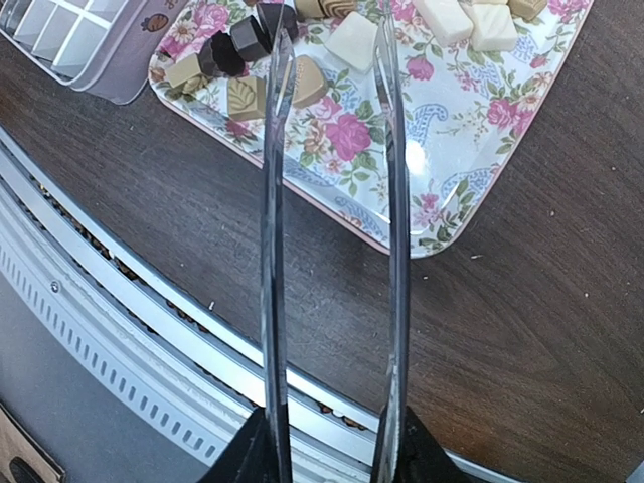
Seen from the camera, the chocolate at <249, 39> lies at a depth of 16.1cm.
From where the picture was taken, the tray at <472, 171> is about 17.3cm away.
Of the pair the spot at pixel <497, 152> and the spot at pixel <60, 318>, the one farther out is the spot at pixel <60, 318>.
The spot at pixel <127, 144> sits 20.8cm from the camera.
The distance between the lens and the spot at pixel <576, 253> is 17.7cm.
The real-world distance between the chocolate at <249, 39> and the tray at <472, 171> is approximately 14.2cm.
